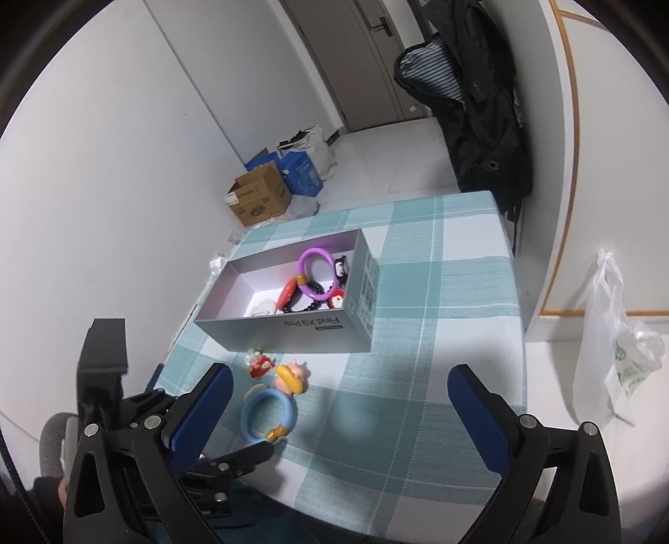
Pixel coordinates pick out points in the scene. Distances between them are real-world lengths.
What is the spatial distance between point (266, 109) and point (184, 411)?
6.303 ft

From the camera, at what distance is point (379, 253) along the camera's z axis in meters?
0.30

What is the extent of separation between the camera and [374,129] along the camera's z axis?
2.12m

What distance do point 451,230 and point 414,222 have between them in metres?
0.05

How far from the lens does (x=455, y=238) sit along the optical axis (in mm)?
265

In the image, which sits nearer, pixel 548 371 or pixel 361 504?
pixel 361 504

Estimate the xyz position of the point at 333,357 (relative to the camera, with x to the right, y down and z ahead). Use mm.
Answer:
(-7, 61, 230)

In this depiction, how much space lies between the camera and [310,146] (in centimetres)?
141.4

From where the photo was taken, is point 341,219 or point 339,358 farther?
point 341,219

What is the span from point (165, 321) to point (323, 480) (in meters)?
1.10

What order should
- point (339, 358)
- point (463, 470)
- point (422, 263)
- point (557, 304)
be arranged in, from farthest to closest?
point (557, 304) → point (422, 263) → point (339, 358) → point (463, 470)

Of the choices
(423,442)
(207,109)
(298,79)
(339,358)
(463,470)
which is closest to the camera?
(463,470)

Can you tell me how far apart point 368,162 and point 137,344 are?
169.4 centimetres

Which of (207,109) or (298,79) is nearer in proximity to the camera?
(207,109)

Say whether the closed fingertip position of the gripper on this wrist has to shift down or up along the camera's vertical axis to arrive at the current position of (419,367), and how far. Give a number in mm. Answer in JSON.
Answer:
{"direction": "down", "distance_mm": 24}

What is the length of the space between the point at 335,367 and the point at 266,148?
1.65m

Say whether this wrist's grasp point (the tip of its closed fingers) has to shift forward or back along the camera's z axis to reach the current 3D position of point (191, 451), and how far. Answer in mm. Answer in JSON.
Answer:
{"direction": "back", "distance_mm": 68}

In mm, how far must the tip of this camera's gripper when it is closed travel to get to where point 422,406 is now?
86

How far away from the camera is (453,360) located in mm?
183

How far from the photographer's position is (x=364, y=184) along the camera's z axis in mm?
1381

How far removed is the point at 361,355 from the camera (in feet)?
0.72

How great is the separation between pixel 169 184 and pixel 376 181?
42.48 inches

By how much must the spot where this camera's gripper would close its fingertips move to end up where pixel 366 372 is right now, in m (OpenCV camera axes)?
(0.020, 0.032, 0.078)

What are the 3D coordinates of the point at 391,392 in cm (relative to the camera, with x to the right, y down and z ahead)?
(3.8, 7.9, 18.7)

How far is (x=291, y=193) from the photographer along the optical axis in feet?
4.47

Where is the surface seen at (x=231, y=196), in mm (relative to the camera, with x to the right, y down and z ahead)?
(-542, -460, 1124)

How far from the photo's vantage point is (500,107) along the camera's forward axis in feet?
0.94
